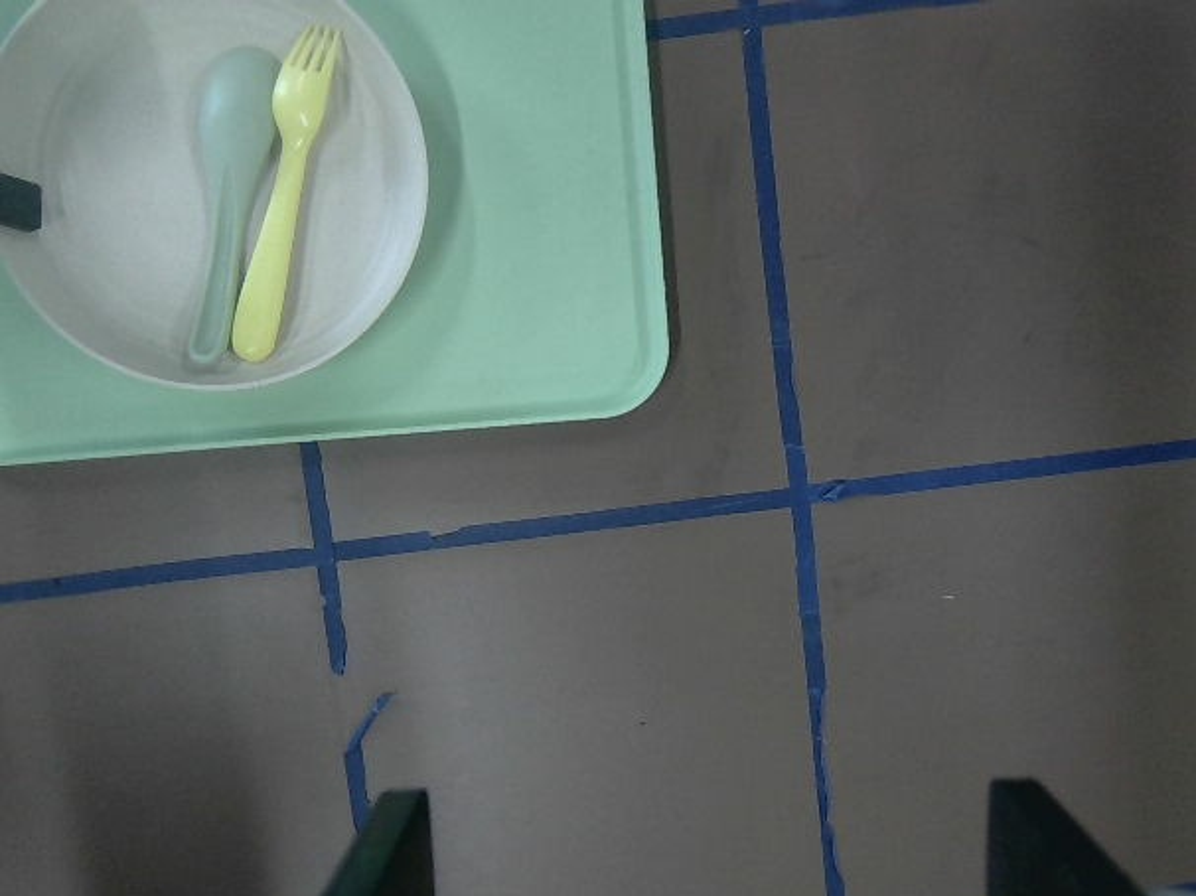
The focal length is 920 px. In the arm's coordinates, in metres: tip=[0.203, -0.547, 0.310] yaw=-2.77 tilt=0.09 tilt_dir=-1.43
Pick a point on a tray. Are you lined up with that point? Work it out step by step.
Tray: pixel (527, 314)
Spot straight below the gripper: (652, 578)
Error right in the picture ≈ -0.060 m
Error up in the picture ≈ 0.136 m
Picture right, in the arm's axes = (cos(yaw), sin(yaw)) = (cos(-2.77), sin(-2.77)) = (-0.932, -0.363)
Picture up, in the arm's axes = (-sin(yaw), cos(yaw)) = (0.363, -0.932)
Move = error right × picture right + error up × picture up = -0.060 × (-0.932, -0.363) + 0.136 × (0.363, -0.932) = (0.105, -0.105) m
Target = tip + move = (0.203, -0.547) + (0.105, -0.105) = (0.308, -0.652) m
Length of the move = √(0.105² + (-0.105)²) = 0.148 m
Lined up (within 0.02 m)? 0.148 ≥ 0.02, so no
